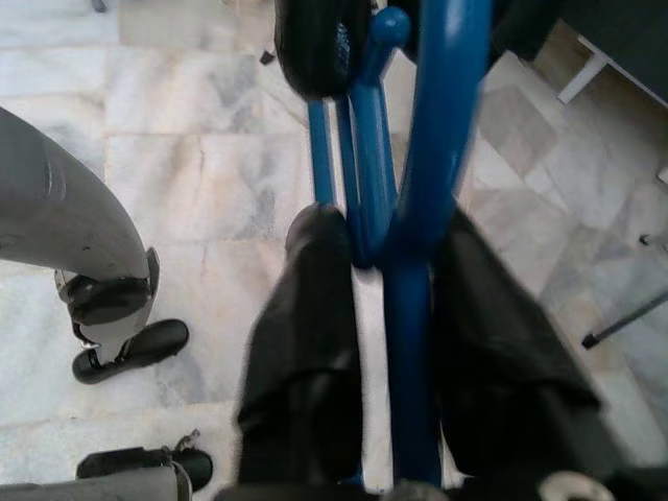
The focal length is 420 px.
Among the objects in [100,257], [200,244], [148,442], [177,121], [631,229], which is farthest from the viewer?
[631,229]

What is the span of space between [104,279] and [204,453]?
42.9 centimetres

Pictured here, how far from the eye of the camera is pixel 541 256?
1018mm

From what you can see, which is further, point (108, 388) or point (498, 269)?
point (108, 388)

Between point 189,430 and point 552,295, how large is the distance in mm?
824

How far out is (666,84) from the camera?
3.313ft

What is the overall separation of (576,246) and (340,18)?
1.137 metres

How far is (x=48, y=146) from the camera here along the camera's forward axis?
0.258 metres

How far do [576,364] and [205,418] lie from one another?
0.740 metres

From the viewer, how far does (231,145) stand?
956 millimetres

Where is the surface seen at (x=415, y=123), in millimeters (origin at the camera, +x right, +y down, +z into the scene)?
(12, -18, 62)

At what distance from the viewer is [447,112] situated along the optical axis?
61 millimetres

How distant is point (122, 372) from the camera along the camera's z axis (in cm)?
71.9

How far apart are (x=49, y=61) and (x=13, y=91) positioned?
0.361ft

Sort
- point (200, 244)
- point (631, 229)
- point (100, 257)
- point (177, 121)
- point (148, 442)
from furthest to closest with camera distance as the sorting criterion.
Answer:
point (631, 229)
point (177, 121)
point (200, 244)
point (148, 442)
point (100, 257)

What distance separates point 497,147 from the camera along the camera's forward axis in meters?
1.133

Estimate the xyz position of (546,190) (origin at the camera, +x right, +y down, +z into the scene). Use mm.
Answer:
(559, -151, 1108)

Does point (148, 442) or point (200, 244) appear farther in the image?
point (200, 244)

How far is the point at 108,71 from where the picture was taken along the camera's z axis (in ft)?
3.207

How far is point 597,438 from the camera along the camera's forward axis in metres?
0.064

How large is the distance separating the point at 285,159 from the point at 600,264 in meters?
0.819

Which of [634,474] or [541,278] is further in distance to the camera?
[541,278]

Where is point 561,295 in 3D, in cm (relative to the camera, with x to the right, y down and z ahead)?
(53.2, 11.3, 98.6)
